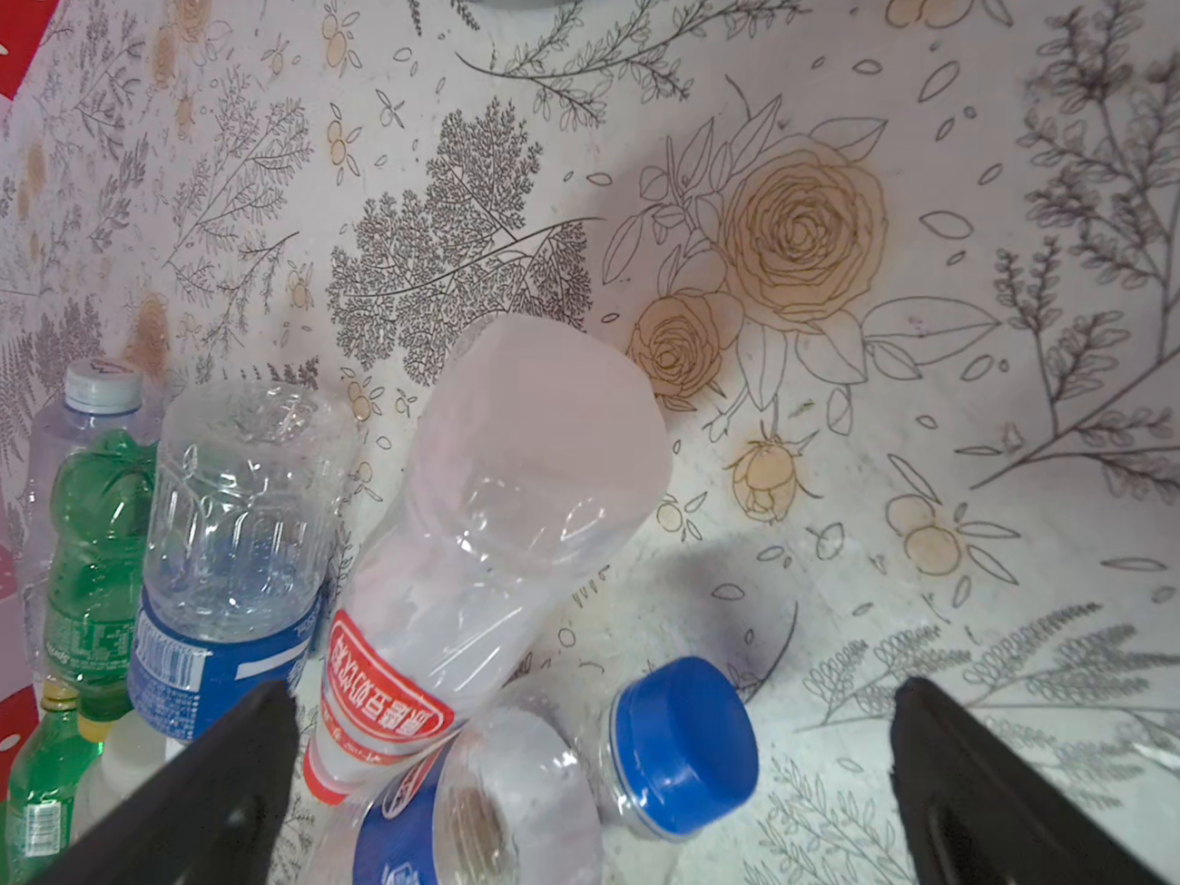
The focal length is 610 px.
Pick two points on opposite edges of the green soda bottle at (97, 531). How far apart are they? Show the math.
Actual size ~ 15.1 cm
Edge pixels: (79, 712), (107, 433)
Size in pixels = sqrt((107 - 79)**2 + (712 - 433)**2) = 280 px
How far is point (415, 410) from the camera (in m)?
0.229
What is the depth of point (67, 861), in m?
0.062
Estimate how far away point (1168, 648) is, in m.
0.113
